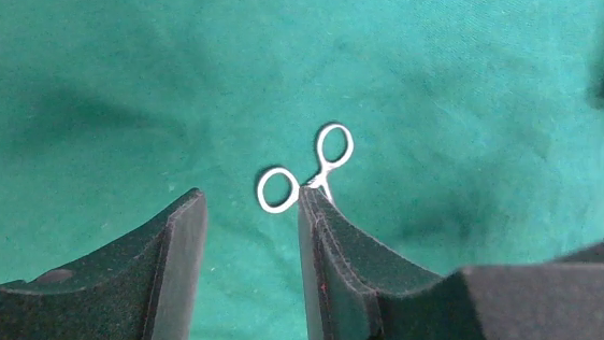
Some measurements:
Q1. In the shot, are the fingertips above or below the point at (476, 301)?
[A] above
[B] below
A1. A

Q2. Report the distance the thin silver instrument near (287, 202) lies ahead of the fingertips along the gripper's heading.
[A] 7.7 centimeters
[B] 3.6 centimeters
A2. B

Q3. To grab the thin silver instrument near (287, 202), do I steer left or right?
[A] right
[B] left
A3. A

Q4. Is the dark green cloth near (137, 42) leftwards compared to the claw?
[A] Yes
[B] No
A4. A

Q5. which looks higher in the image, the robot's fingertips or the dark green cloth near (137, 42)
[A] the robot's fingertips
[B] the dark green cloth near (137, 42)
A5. B

